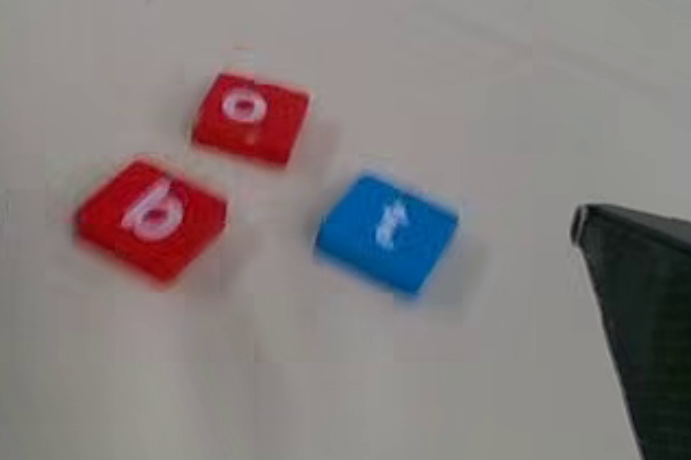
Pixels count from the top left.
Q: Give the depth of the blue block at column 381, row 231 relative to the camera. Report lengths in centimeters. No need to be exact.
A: about 25 centimeters
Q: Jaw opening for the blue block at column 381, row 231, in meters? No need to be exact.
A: about 0.03 meters
